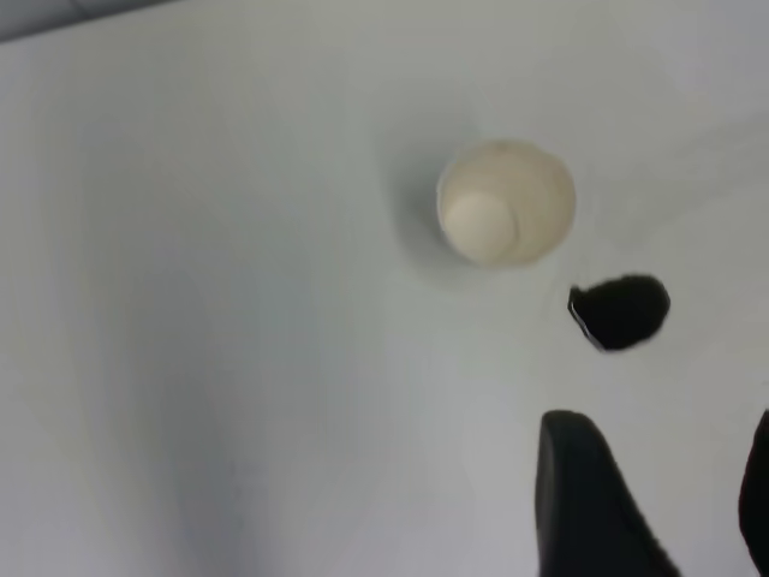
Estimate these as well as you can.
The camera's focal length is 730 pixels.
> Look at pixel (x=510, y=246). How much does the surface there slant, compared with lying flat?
18 deg
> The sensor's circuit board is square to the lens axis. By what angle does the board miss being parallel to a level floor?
6 deg
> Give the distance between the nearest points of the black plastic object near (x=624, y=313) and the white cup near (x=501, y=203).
1.3 in
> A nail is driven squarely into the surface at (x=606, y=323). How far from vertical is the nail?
0 deg
